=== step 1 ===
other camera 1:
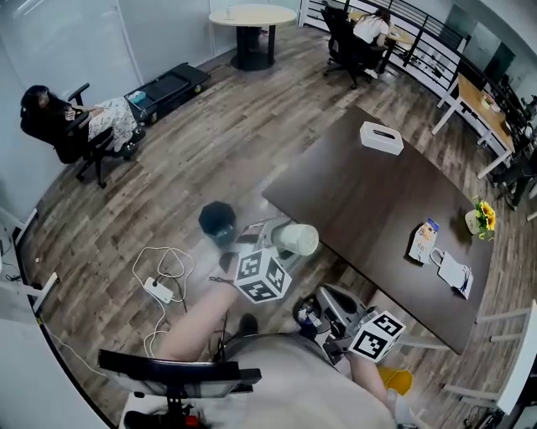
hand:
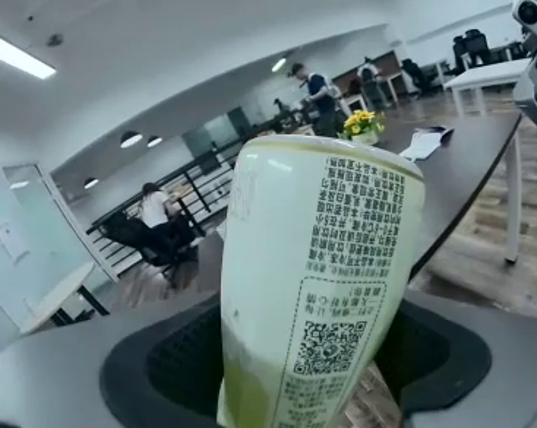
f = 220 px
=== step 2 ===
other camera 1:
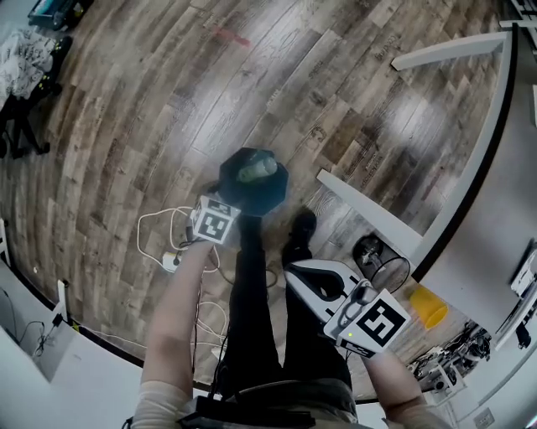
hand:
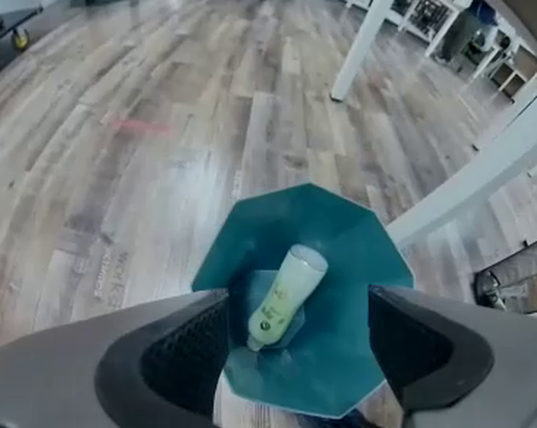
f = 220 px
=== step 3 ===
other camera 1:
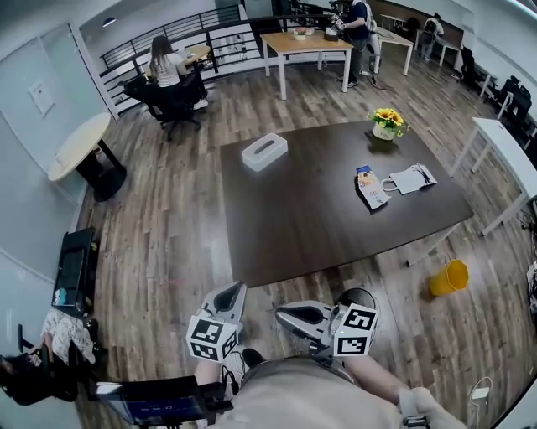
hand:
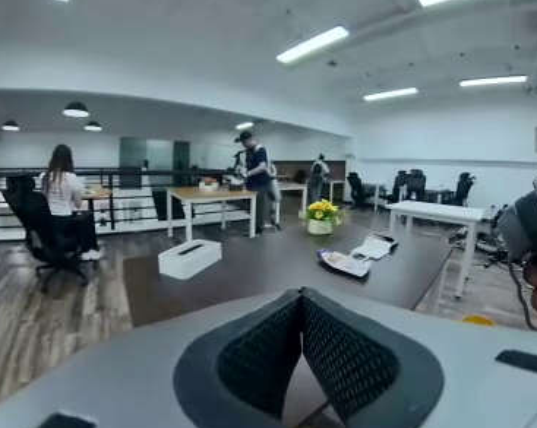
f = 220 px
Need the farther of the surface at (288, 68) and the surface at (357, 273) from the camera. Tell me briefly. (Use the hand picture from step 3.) The surface at (288, 68), it's more distant.
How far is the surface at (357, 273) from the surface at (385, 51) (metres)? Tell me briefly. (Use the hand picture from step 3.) My estimate is 4.69 m.
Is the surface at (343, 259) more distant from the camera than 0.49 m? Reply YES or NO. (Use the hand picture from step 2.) NO
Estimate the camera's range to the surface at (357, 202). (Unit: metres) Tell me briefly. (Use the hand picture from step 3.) Its depth is about 6.13 m.
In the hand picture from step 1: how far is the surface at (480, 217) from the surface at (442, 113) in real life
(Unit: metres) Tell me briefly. About 3.04 m apart.
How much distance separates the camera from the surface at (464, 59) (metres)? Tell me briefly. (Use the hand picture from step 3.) Close to 2.69 m.
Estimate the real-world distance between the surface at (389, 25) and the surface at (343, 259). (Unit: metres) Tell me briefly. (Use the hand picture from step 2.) That's roughly 4.06 m.
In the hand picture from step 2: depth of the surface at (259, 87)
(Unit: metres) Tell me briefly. Roughly 0.82 m from the viewpoint.
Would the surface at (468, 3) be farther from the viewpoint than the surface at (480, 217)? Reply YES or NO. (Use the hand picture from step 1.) YES
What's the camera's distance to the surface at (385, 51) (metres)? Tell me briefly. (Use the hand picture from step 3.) Looks like 3.28 m.
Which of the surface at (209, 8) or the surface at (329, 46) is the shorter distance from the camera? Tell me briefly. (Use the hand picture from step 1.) Pretty sure it's the surface at (209, 8).
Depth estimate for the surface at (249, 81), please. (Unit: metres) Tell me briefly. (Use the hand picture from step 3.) Roughly 4.08 m from the viewpoint.
